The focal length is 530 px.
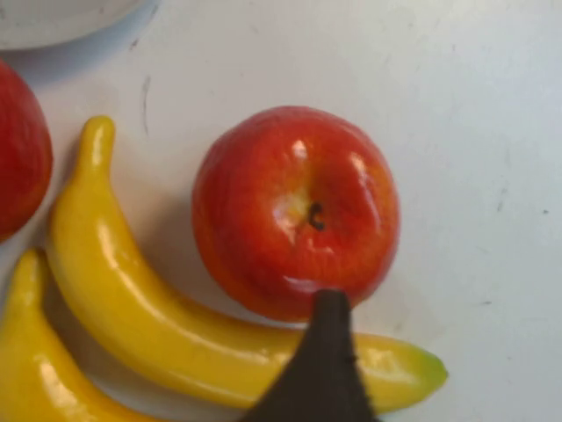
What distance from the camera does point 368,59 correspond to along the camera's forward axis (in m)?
0.251

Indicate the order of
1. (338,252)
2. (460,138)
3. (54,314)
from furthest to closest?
(460,138) → (54,314) → (338,252)

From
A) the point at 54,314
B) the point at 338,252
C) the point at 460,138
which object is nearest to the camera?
the point at 338,252

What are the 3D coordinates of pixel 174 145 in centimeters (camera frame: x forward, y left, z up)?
(24.0, 4.7, 3.3)

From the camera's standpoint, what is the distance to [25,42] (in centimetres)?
22.8

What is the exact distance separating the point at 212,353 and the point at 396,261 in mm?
99

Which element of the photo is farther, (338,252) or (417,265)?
(417,265)

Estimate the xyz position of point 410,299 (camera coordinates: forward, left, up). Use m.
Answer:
(0.254, -0.064, -0.039)

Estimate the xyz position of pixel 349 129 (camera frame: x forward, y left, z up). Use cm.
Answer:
(19.6, -2.7, 3.3)

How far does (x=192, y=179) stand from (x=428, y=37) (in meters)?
0.131

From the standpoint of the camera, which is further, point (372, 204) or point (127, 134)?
point (127, 134)

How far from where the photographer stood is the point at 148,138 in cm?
23.9

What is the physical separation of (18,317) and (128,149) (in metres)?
0.083

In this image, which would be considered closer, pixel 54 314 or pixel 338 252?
pixel 338 252

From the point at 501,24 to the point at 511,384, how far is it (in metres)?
0.175

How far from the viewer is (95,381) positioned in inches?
9.34

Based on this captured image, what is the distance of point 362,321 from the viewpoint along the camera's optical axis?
0.251m

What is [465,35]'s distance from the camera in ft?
0.843

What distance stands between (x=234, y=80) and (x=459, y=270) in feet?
0.460

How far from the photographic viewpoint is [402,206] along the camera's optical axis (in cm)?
25.3

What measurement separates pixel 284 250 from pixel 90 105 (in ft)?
0.392

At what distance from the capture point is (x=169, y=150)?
240mm

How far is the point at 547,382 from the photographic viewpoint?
264 millimetres
